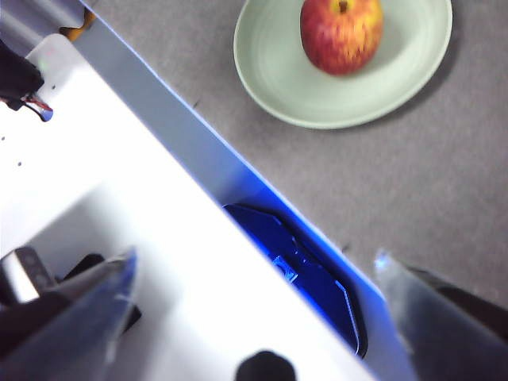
Tell me whether the jaws would still fall short of the plate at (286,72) once pushed 10 centimetres along their axis. Write 1 for yes and 0 for no.
1
My hand camera: how far up or down to the plate from my aim? Report lengths in centimetres.
up 5.1 centimetres
Need the left-right offset of the plate wrt the fingertips. Report lengths in centimetres.
right 2.7 centimetres
